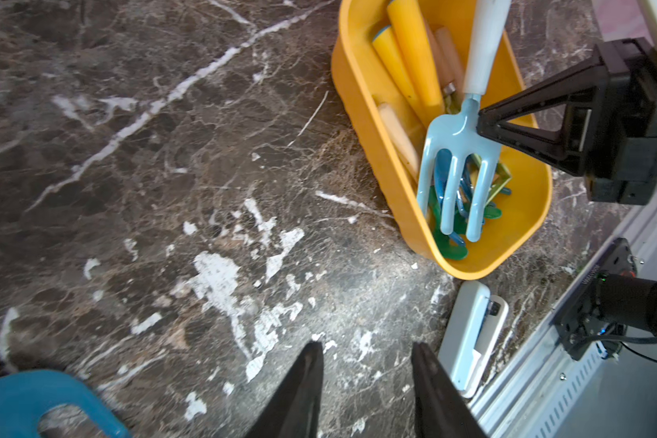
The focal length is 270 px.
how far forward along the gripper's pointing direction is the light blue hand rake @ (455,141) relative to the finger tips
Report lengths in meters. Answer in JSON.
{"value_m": 0.173}
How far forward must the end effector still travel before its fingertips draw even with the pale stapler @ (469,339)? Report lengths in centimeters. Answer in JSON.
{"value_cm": 12.3}
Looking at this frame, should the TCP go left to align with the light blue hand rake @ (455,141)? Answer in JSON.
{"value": false}
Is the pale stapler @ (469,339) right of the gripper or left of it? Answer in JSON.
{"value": "right"}
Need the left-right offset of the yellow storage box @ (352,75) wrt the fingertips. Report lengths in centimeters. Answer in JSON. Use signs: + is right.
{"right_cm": -1.0}
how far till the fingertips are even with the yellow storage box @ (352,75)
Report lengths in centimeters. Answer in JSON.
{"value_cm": 15.3}
